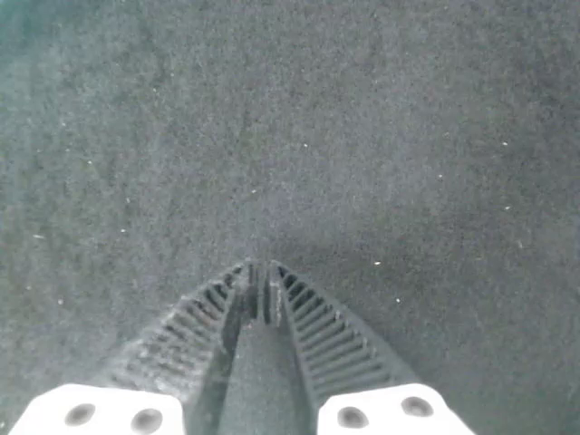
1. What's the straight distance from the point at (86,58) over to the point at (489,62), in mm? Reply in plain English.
The real-world distance between the point at (86,58) and the point at (489,62) is approximately 137mm.
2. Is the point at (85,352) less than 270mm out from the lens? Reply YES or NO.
YES
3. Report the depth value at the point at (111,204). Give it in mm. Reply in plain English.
Relative to the camera, the point at (111,204) sits at a depth of 138mm.
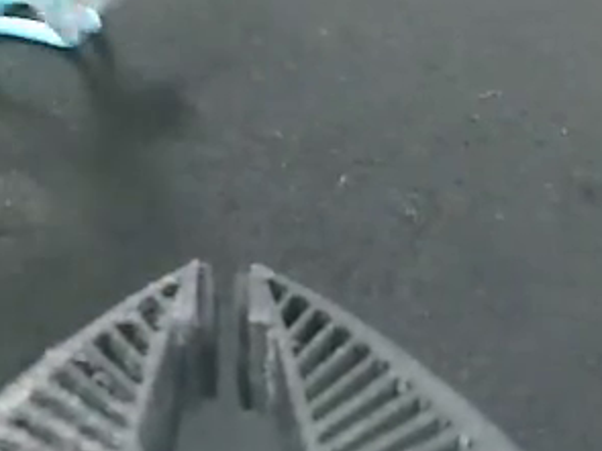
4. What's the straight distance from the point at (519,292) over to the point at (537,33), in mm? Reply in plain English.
The real-world distance between the point at (519,292) and the point at (537,33) is approximately 92mm.
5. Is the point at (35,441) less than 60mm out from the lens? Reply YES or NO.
NO
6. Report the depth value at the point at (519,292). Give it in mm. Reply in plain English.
Relative to the camera, the point at (519,292) sits at a depth of 235mm.
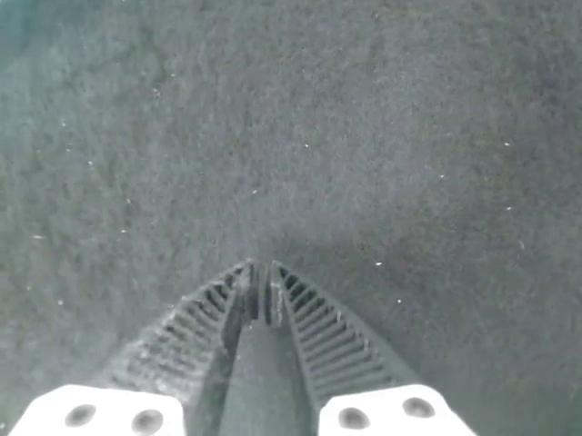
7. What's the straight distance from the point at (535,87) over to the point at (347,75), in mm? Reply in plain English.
The real-world distance between the point at (535,87) and the point at (347,75) is approximately 63mm.
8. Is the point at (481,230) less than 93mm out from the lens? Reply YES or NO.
NO
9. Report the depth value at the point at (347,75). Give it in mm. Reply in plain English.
Relative to the camera, the point at (347,75) sits at a depth of 139mm.
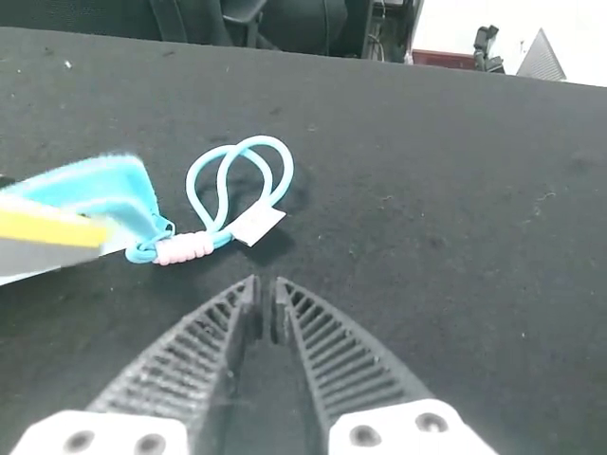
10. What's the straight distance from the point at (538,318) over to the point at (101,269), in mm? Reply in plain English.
The real-world distance between the point at (538,318) and the point at (101,269) is approximately 235mm.
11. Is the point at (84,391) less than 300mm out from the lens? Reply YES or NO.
YES
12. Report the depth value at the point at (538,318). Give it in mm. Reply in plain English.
Relative to the camera, the point at (538,318) sits at a depth of 222mm.
